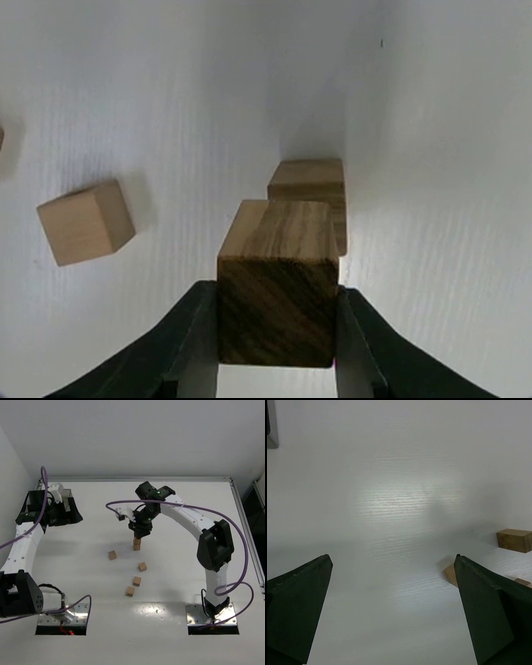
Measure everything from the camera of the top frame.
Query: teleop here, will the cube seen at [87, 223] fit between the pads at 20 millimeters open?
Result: No
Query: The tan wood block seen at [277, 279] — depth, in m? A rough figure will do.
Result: 0.14 meters
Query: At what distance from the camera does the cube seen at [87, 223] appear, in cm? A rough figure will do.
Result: 26 centimeters
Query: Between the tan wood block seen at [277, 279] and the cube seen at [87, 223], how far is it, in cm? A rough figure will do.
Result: 15 centimeters
